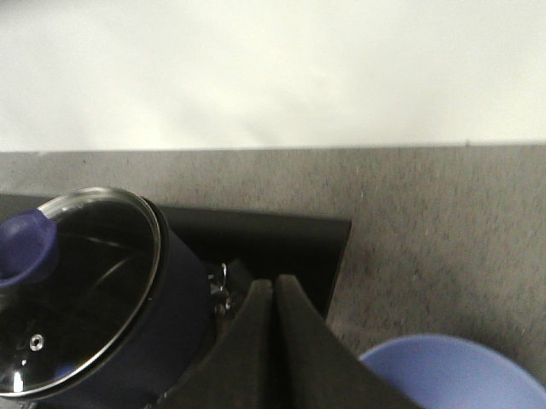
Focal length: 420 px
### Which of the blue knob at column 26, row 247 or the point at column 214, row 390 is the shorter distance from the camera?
point at column 214, row 390

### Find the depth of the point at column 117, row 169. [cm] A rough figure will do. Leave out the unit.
66

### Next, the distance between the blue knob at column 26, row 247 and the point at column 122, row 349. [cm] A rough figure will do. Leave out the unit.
10

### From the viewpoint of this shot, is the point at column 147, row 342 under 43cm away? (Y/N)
Y

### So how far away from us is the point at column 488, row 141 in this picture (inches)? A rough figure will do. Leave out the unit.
17

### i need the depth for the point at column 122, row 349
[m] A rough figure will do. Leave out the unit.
0.28

